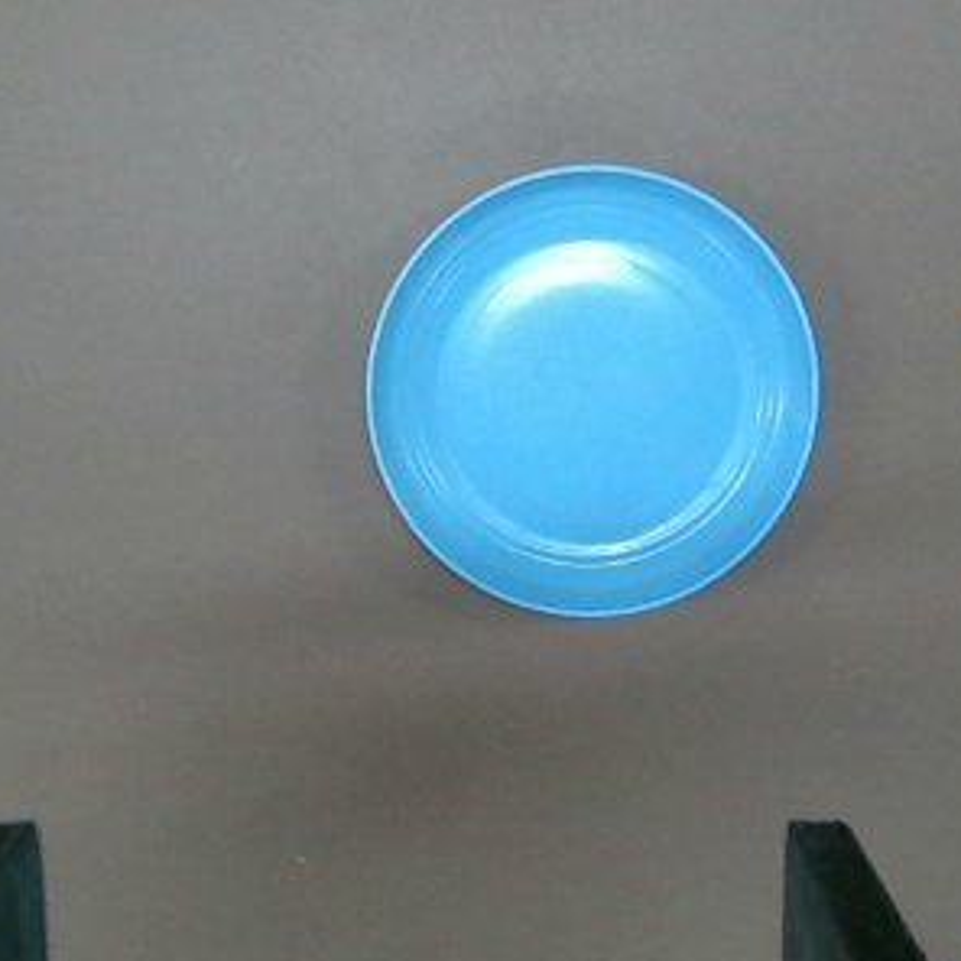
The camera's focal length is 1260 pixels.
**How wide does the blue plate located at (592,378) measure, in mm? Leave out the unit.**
196

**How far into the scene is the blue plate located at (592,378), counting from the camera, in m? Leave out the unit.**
0.564

